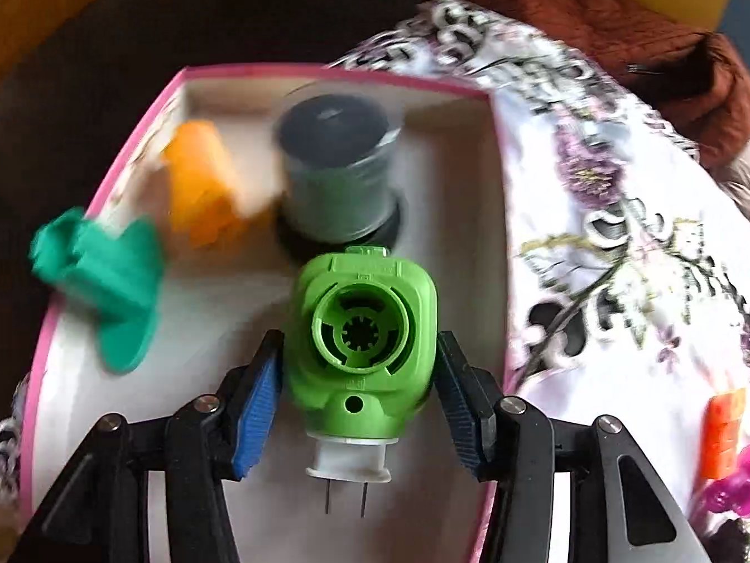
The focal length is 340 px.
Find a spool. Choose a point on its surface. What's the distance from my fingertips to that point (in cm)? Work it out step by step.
Where the fingertips would meet: pixel (361, 342), depth ≈ 12.9 cm
Spool: pixel (333, 140), depth ≈ 9.9 cm
Ahead = object depth − fingertip depth = 9.9 − 12.9 = -3.0 cm
Right of the fingertips ≈ -0.8 cm
Down from the fingertips ≈ -6.9 cm
Straight-line distance = √(ahead² + right² + down²) = √((-3.0)² + (-0.8)² + (-6.9)²) = 7.6 cm
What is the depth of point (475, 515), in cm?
8.1
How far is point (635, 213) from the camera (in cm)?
16.4
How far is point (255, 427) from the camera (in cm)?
7.8
